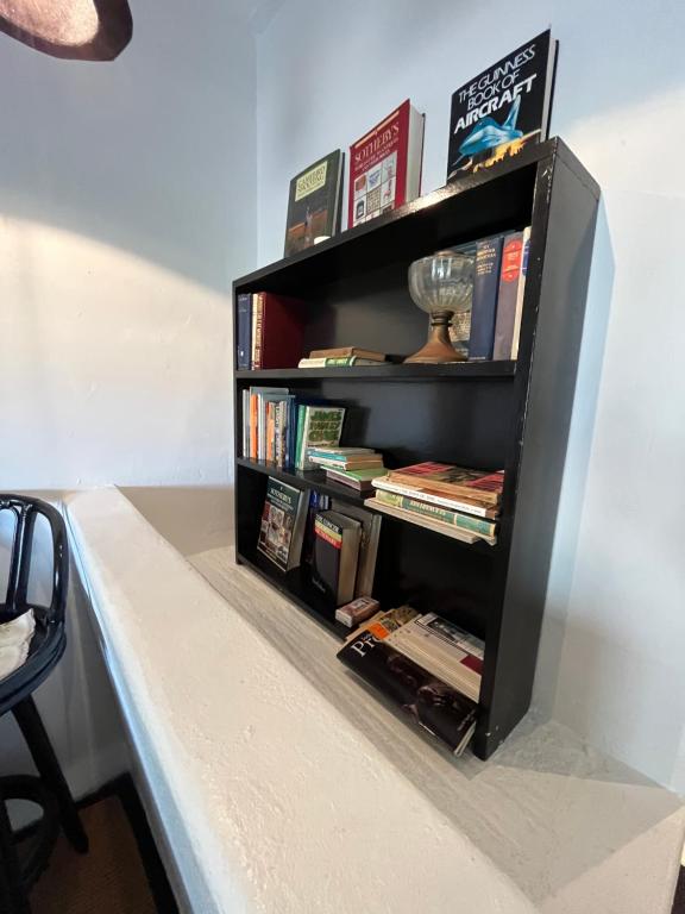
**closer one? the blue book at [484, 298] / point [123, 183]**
In the comparison between the blue book at [484, 298] and point [123, 183], the closer to the camera is the blue book at [484, 298].

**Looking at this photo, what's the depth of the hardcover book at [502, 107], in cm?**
The camera is separated from the hardcover book at [502, 107] by 82.0 cm.

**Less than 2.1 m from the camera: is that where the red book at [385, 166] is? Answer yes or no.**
yes

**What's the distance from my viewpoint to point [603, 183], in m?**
Point [603, 183] is at a depth of 0.737 m.

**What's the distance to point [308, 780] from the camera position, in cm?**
Measured from the camera, point [308, 780] is 50.8 cm away.

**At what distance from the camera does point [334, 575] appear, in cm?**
In this image, the depth of point [334, 575] is roughly 109.9 cm.

